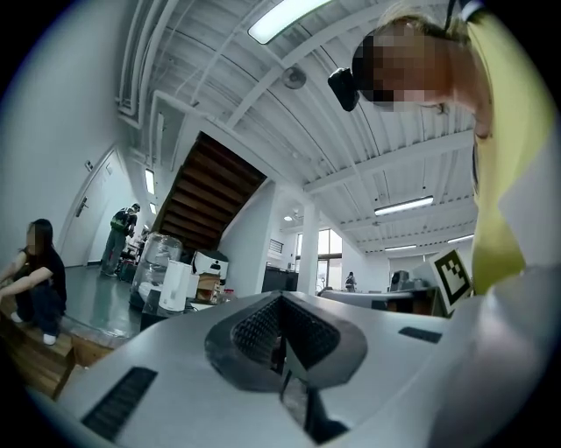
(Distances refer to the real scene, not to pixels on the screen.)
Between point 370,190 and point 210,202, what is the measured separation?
3.04m

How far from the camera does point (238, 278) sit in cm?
189.2

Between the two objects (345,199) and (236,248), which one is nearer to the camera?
(236,248)

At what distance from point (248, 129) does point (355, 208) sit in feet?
9.05

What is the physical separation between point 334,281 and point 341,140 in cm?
654.5

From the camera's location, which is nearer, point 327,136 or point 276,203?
point 327,136

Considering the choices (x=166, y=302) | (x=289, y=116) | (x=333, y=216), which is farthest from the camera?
(x=333, y=216)

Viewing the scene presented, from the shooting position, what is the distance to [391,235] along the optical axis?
12.672 ft

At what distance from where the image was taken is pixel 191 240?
2655 millimetres

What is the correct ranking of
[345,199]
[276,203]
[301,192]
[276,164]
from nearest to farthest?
[276,164] → [276,203] → [301,192] → [345,199]

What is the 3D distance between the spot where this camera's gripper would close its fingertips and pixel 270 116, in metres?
1.93

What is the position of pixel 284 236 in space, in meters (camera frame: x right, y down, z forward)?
(0.144, 0.452, 5.075)

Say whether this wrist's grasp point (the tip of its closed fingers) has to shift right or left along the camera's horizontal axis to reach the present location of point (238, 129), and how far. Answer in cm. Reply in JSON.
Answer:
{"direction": "left", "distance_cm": 56.5}

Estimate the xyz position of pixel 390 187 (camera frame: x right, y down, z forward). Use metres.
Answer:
(2.097, -0.717, 2.058)

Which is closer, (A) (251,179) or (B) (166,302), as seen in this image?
(B) (166,302)

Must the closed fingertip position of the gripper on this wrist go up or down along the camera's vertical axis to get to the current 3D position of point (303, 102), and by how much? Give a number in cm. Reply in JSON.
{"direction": "up", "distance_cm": 145.3}

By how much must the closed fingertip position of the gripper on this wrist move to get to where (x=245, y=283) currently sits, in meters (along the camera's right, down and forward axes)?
(-0.497, 0.777, 1.629)

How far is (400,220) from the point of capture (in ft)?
9.46

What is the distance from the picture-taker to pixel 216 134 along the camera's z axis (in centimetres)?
142.2

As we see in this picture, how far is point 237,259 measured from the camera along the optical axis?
2.12 meters

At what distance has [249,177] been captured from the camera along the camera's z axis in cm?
220.3

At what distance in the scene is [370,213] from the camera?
2.94 metres

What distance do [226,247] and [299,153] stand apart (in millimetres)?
2209

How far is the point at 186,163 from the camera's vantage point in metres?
1.67

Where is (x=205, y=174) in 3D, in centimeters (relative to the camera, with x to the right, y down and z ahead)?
(-126.6, -85.5, 198.1)

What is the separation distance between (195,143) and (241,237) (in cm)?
167.9

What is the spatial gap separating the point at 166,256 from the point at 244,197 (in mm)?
1650
